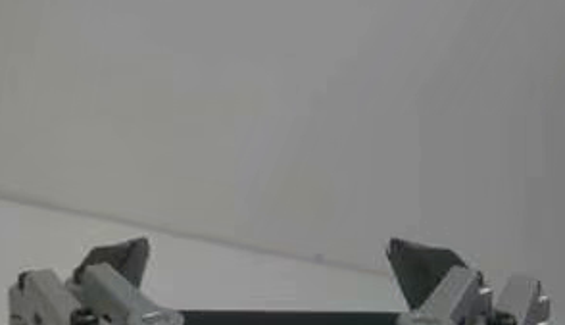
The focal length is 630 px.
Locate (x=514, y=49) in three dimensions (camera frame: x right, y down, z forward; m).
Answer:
(0.180, -0.089, 0.495)

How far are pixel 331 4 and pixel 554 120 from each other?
198 millimetres

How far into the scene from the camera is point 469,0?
488mm

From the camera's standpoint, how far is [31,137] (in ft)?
1.862

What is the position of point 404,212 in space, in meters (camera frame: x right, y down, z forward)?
(0.102, 0.041, 0.547)

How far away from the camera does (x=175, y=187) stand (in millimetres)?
564

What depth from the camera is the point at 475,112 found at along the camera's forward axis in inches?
20.24

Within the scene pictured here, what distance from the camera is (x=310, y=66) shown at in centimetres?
51.8

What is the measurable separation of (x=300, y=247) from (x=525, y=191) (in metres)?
0.193

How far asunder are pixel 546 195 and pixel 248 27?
10.95 inches

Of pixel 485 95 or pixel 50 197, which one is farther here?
pixel 50 197

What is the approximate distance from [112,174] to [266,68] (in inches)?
6.80

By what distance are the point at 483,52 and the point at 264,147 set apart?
0.193 m

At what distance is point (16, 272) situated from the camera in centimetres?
46.8

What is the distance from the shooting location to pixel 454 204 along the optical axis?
1.771 feet

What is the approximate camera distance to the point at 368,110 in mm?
523

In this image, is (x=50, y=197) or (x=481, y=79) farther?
(x=50, y=197)

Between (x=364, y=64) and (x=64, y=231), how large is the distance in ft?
0.963

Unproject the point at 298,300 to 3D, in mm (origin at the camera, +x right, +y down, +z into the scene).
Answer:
(12, 105, 499)

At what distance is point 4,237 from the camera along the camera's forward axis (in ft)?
1.687
